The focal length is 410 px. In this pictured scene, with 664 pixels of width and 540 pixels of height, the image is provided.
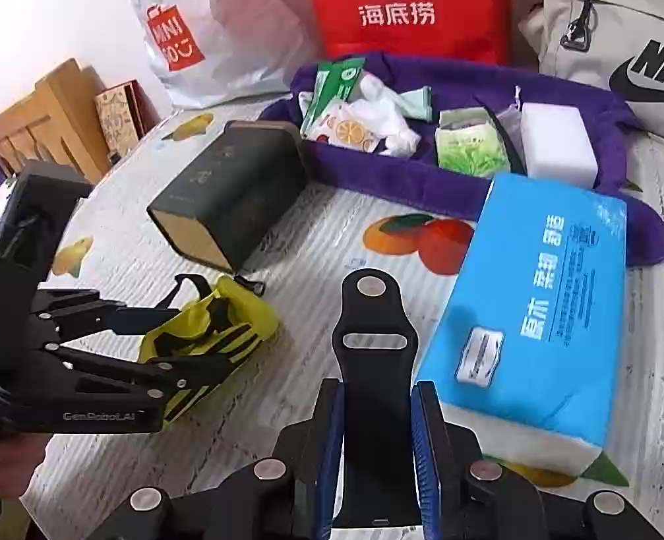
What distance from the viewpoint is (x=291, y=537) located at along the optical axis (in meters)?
0.07

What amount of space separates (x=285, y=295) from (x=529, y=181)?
0.18 meters

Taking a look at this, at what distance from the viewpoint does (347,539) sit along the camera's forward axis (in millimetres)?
172

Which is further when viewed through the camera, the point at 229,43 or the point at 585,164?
the point at 229,43

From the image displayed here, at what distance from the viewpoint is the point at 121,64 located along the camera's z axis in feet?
2.56

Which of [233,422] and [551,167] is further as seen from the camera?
[551,167]

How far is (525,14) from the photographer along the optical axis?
0.41 metres

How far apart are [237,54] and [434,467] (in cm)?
51.9

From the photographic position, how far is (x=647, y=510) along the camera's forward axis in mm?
131

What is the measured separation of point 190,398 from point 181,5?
0.45 metres

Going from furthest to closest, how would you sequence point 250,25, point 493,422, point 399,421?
point 250,25 → point 493,422 → point 399,421

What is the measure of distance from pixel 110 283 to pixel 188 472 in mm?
218

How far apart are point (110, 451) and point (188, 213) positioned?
0.590ft

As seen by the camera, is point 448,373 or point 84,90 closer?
point 448,373

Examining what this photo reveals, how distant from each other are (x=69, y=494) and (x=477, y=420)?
0.938 ft

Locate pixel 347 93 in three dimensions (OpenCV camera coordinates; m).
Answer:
(0.012, -0.183, 0.394)

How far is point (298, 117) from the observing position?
1.370 feet

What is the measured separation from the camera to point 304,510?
0.07 m

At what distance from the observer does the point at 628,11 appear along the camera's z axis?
0.26m

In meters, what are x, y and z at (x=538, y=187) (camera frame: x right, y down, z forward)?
(0.121, -0.050, 0.214)

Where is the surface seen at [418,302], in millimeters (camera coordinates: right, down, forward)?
(55, 21, 257)

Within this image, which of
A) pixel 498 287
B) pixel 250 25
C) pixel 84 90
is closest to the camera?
pixel 498 287

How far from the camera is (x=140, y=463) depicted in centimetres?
22.6
